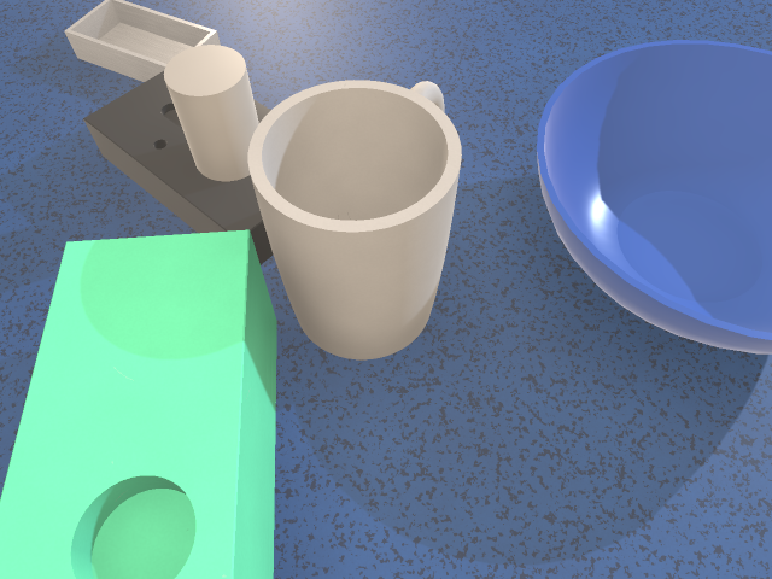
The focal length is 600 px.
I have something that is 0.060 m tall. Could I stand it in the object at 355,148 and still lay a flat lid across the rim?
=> yes
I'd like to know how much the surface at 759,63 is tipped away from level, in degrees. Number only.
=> 75
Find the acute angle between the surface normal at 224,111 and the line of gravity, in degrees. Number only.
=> 90
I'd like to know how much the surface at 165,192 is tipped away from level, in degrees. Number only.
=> 89
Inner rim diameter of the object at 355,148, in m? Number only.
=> 0.061
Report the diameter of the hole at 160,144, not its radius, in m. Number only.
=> 0.007
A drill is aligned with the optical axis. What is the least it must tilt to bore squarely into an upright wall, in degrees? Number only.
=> 57
